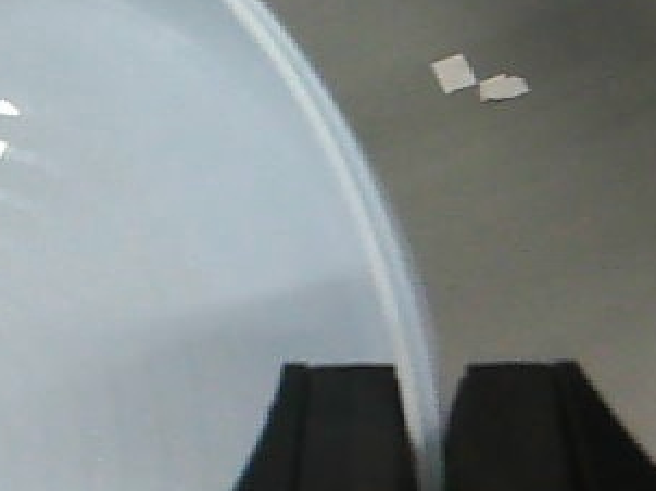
depth of the pale blue glossy plate located at (16, 272)
Report lengths in inches. Answer: 6.7in
Estimate the camera's range to the surface at (611, 168). Report lengths in inches. Answer: 56.8in
distance from the pale blue glossy plate located at (16, 272) to the surface at (487, 268), in inches? Answer: 49.0in
how far behind the surface at (190, 439), depth-wise, is the surface at (487, 268), in inches? Answer: 48.4in
Seen from the camera, which is farther off, the surface at (242, 257) or the surface at (526, 350)? Answer: the surface at (526, 350)
need distance the surface at (526, 350) to the surface at (242, 257)
Report lengths in inches. Answer: 46.8in
